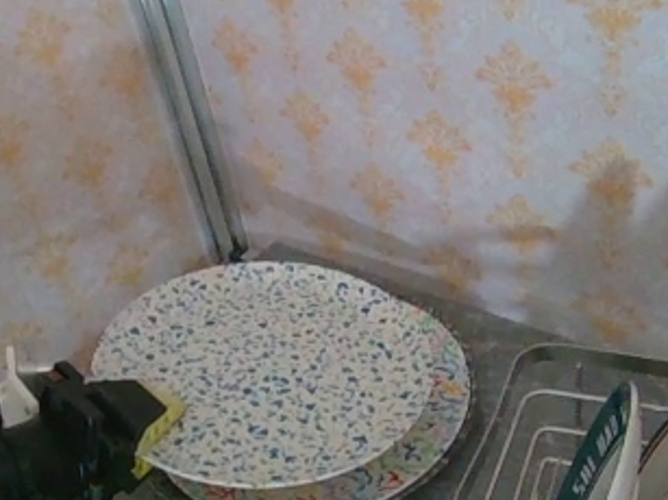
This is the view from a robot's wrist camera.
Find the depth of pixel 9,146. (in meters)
Roughly 0.724 m from the viewpoint.

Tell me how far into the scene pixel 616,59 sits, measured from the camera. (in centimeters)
55.5 cm, roughly.

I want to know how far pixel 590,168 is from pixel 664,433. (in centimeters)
Estimated: 20.6 cm.

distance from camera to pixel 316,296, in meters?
About 0.710 m.

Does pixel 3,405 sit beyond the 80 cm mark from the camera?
nope

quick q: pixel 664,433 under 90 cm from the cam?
yep

